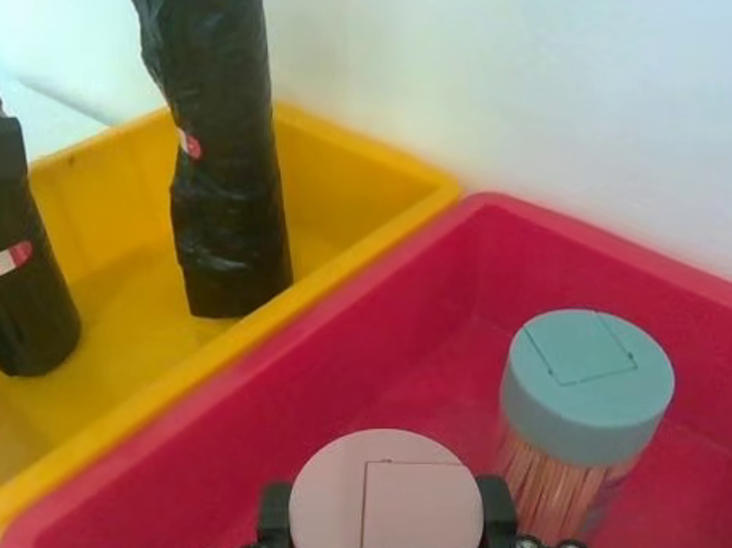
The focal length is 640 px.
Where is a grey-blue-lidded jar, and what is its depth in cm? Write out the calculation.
Position in the image: (589, 379)
Edge pixels: (501, 390), (637, 457)
Span in pixels = √((637 - 501)² + (457 - 390)²) = 152 px
True span ≈ 4.4 cm
Distance from the camera = focal length × true span / span in pixels = 640 × 4.4 / 152 = 18.5 cm
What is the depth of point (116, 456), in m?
0.189
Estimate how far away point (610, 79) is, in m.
0.240
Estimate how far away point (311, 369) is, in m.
0.233
